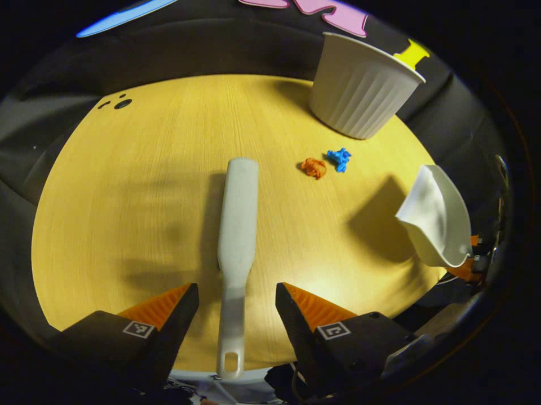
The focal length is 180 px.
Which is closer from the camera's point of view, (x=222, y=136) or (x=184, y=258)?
(x=184, y=258)

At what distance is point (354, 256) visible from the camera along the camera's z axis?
9.63 inches

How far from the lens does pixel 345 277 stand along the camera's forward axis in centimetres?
22.7

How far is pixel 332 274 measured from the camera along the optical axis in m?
0.225

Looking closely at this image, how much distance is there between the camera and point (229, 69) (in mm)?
392

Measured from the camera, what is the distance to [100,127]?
23.8 centimetres

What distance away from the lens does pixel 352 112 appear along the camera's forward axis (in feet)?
1.004

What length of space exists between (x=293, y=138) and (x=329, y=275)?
0.273 metres

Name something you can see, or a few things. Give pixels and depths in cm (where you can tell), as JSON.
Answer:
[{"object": "round wooden table", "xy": [140, 186], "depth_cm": 21.1}, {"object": "white small broom", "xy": [235, 237]}]

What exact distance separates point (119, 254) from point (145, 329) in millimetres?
181

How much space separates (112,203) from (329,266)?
33.1 centimetres

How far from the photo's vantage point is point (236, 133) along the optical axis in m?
0.295

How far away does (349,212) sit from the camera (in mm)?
277

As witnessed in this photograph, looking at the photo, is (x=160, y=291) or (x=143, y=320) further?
(x=160, y=291)

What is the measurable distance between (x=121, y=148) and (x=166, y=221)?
19.7 cm

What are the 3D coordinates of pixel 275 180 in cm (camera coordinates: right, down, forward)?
(0.8, -3.7, 26.8)

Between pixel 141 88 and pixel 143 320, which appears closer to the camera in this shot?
pixel 143 320

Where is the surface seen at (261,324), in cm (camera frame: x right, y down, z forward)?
(-0.2, 17.1, 17.6)
